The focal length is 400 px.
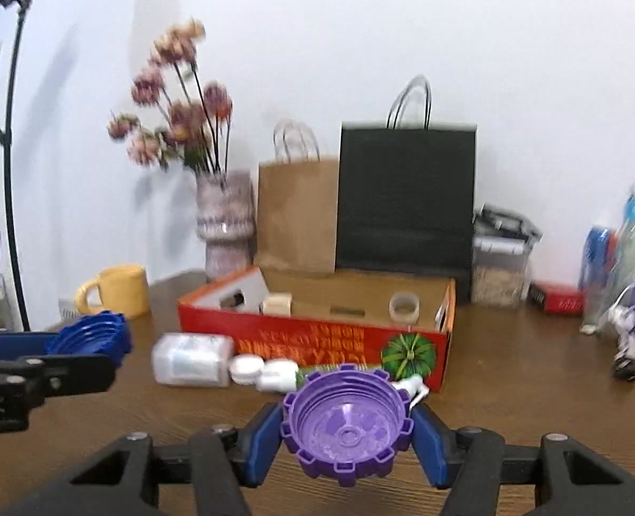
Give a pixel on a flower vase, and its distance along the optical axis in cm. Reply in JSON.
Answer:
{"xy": [224, 229], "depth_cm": 84.7}

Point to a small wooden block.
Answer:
(276, 304)

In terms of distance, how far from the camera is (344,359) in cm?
41.8

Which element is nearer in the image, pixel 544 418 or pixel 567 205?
pixel 544 418

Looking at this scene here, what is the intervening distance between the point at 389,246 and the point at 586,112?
0.50 m

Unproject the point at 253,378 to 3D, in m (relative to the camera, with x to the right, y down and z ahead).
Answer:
(-0.072, 0.131, 0.418)

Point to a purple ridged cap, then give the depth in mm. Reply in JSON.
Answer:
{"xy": [347, 421], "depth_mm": 141}

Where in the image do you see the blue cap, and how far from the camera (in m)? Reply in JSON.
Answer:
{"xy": [91, 336], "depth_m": 0.190}

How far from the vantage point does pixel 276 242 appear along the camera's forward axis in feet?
2.83

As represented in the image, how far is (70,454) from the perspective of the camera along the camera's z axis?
279 millimetres

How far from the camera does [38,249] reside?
1.36 metres

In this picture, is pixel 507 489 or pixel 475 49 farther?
pixel 475 49

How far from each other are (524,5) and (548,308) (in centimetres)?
63.8

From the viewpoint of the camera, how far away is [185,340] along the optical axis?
0.43 meters

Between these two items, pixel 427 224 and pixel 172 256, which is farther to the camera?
pixel 172 256

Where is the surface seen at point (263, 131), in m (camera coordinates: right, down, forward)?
(-0.129, -0.301, 0.898)

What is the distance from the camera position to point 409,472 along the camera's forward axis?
0.27m

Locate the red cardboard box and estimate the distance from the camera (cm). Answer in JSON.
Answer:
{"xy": [347, 341], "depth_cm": 41.2}

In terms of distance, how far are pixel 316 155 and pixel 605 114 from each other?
629 mm

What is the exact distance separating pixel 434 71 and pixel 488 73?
110 mm

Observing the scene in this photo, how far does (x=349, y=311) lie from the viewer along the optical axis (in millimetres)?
642

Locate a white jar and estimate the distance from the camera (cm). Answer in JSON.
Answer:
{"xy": [192, 360], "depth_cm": 39.8}

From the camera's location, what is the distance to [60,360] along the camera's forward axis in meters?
0.14
